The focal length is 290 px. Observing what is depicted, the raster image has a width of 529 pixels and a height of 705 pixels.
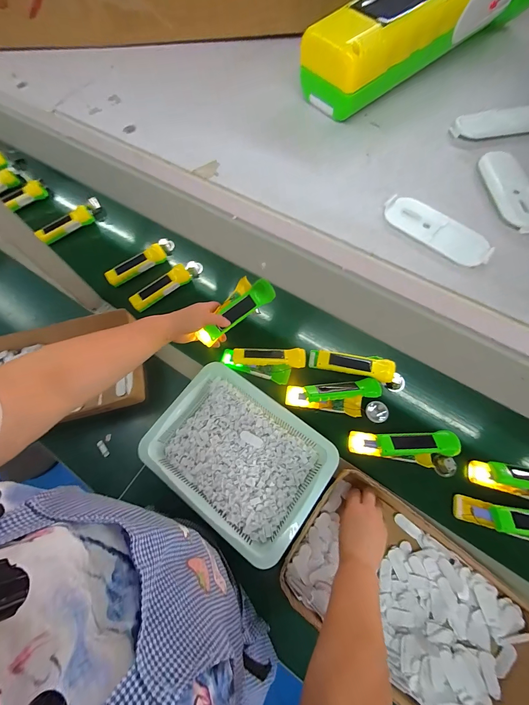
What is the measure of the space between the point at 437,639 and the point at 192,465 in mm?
509

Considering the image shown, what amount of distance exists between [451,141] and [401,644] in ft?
2.25

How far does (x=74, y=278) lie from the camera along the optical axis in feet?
2.24

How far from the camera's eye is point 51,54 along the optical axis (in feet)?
0.72

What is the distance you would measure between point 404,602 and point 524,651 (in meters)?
0.18

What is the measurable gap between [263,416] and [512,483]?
49.8cm

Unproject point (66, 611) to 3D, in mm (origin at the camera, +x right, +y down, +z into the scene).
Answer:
(-136, 177, 197)

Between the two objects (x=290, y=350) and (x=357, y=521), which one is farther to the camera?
(x=290, y=350)

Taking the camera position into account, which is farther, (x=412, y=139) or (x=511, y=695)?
(x=511, y=695)

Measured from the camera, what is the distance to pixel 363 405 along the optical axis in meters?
0.65

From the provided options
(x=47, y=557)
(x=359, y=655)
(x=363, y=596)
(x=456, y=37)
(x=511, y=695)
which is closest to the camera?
(x=456, y=37)

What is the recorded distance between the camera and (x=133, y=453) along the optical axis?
2.284 feet

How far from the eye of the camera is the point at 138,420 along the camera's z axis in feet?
2.33

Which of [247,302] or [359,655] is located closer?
[359,655]

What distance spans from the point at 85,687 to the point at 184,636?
3.16 inches

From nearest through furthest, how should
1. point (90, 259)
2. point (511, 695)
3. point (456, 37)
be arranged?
point (456, 37) < point (511, 695) < point (90, 259)

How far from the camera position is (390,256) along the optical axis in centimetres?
12.9

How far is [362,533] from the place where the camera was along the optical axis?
0.46m

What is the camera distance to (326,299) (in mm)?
175

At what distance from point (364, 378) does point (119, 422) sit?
1.949 ft

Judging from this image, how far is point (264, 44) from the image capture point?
0.686 ft

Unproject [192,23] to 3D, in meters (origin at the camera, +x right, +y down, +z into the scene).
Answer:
(-0.050, -0.228, 0.199)

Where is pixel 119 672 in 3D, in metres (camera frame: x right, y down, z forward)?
(-0.097, 0.216, 0.194)
